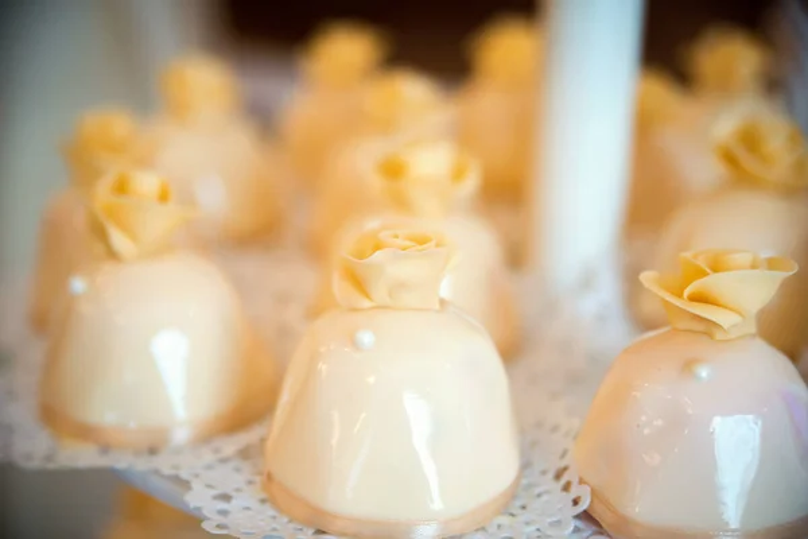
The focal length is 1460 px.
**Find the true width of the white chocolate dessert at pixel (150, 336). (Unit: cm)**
5.3 cm

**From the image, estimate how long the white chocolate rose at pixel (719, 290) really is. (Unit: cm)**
3.4 cm

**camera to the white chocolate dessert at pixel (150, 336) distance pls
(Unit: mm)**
384 mm

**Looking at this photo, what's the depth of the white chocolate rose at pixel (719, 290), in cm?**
34.1 cm

